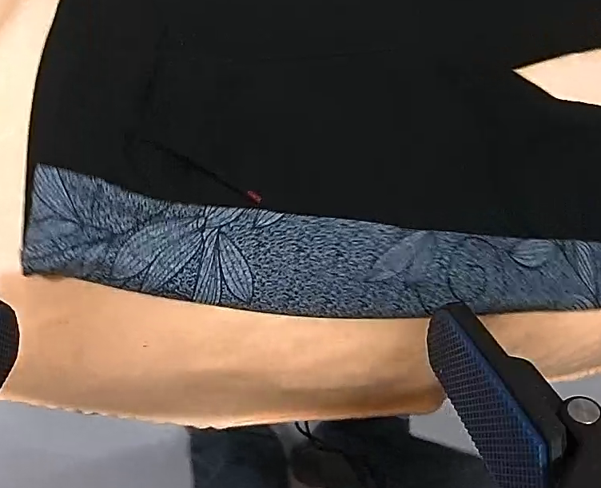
distance from camera to pixel [373, 195]?
=> 30.8 centimetres
pixel [551, 265] or pixel [254, 164] nearer to camera
=> pixel [254, 164]
Please compute the straight-line distance between pixel [373, 195] and pixel [129, 486].
=> 74.0 centimetres
Is pixel [34, 53] further away from the camera than pixel [129, 486]? Yes or no?
=> no
